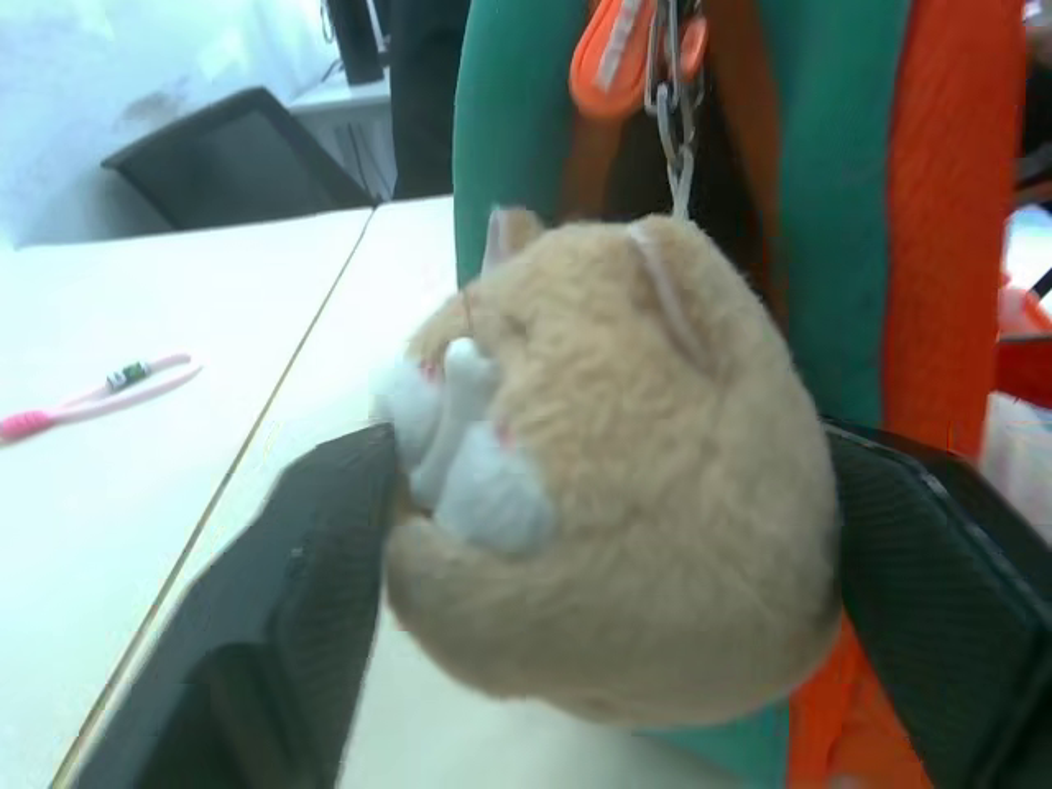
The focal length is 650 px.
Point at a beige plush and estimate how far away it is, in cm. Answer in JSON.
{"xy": [612, 549], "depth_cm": 7.1}
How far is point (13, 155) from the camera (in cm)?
78.6
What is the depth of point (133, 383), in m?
0.448
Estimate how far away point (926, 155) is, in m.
0.080
